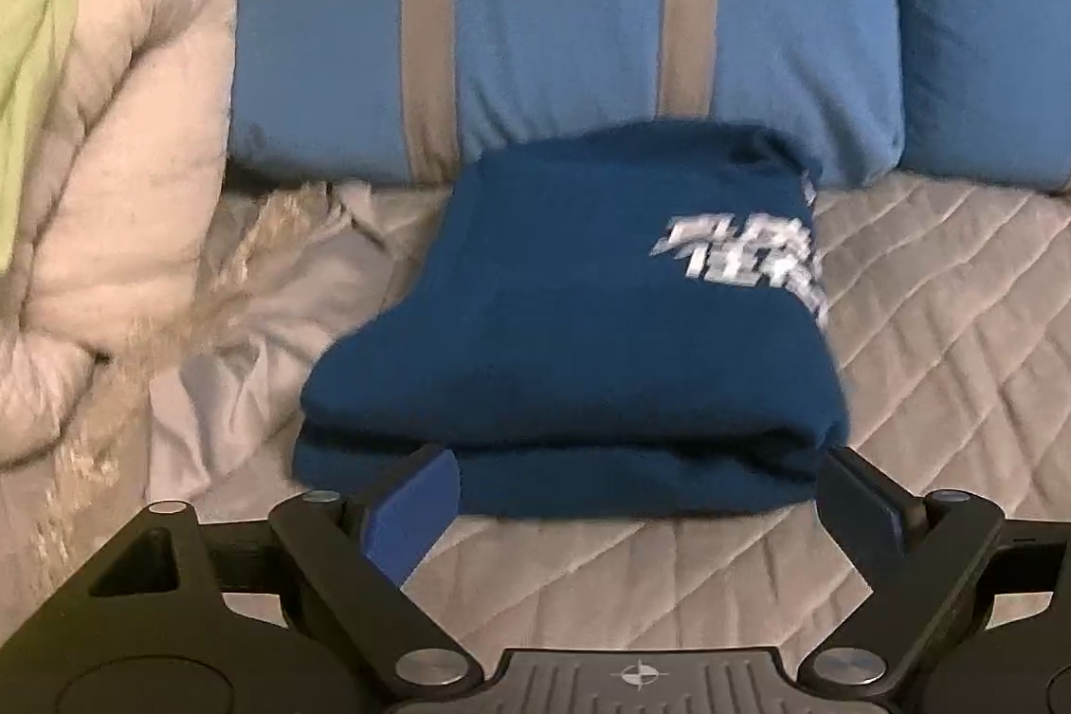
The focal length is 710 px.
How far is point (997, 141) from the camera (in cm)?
56.2
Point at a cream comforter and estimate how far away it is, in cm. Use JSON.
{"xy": [77, 137], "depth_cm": 35.3}
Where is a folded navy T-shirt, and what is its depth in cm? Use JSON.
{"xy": [570, 328], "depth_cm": 31.1}
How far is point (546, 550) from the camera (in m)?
0.296
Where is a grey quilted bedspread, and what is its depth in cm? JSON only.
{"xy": [1070, 348], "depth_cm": 41.1}
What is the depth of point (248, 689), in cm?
5.2
